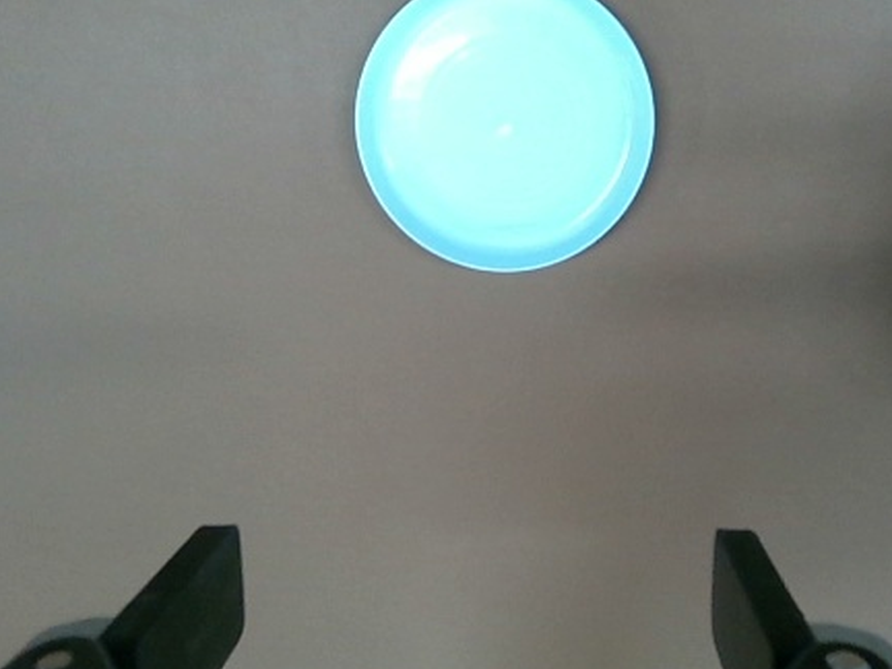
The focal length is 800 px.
wrist camera vertical offset from the gripper's centerline to the blue plate at (504,106)
=> Up: 0.135 m
Say the depth of the blue plate at (504,106).
=> About 0.501 m
